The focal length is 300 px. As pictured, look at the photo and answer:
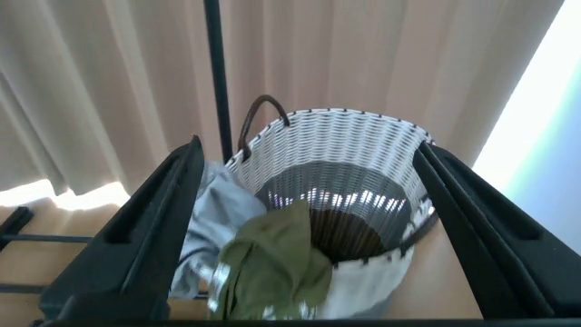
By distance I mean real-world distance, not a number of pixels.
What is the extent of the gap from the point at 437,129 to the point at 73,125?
41.81 inches

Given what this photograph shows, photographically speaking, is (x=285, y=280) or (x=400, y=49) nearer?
(x=285, y=280)

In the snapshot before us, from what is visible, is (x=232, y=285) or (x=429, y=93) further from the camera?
(x=429, y=93)

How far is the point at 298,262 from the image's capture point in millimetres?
332

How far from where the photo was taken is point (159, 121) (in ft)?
2.805

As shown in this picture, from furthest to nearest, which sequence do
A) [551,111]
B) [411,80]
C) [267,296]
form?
[411,80] → [551,111] → [267,296]

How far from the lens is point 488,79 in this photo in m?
0.763

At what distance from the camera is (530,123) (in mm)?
725

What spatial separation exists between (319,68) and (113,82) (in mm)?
543

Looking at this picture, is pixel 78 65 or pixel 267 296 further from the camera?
pixel 78 65

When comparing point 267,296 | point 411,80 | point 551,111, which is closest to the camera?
point 267,296

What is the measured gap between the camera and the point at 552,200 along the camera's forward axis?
2.201ft

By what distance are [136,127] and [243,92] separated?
0.332 m

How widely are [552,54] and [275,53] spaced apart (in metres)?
0.639

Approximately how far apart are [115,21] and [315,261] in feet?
2.316

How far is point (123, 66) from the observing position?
742 millimetres

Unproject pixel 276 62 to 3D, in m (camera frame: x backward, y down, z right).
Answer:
(-0.769, -0.269, -0.037)

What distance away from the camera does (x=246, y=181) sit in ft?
1.787

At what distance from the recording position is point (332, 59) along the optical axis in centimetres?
77.7

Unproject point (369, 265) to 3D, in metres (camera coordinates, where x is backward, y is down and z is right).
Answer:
(-0.356, 0.120, 0.095)

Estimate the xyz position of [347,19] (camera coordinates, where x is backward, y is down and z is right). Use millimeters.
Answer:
(-715, -355, 137)

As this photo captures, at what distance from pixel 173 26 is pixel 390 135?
1.854 feet

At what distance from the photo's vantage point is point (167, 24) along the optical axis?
0.693 m
